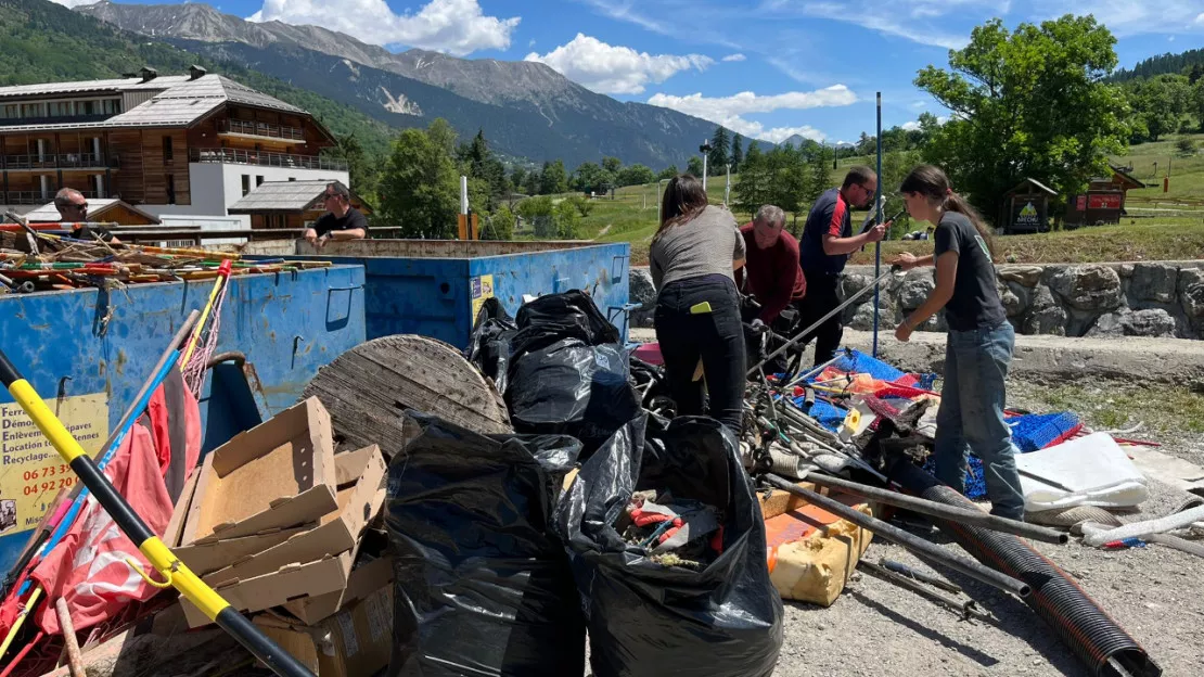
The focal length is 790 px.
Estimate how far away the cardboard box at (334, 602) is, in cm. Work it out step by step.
Endpoints: (293, 616), (391, 563)
Physical size ≈ 38.6 cm
Size in the image = √((391 - 293)² + (616 - 563)²) = 111 px
Distance = focal length × physical size / size in the image = 790 × 38.6 / 111 = 274.7 cm
